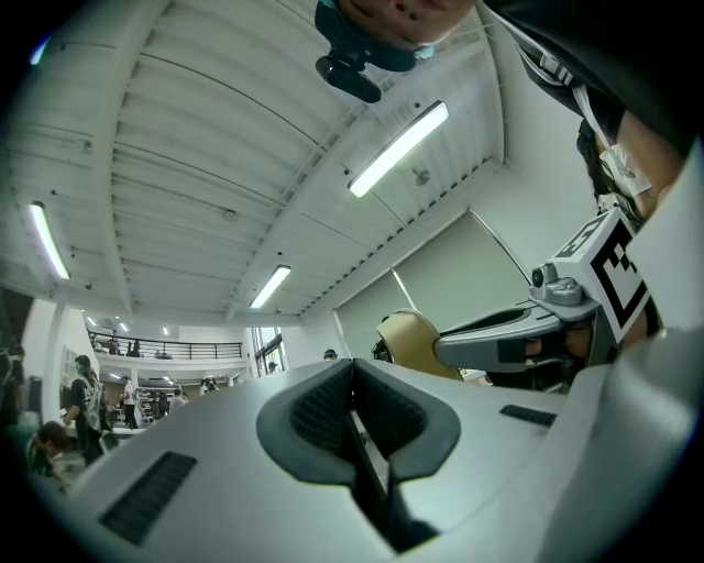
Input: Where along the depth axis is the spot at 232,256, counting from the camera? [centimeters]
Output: About 206.2 centimeters.
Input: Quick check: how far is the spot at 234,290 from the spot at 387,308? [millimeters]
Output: About 2946 millimeters.
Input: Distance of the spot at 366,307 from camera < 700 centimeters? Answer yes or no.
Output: Yes.
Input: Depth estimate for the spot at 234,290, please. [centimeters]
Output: About 266.9 centimeters.
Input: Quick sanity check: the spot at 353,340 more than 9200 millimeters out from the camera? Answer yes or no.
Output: No.
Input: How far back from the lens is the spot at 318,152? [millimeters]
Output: About 1413 millimeters.
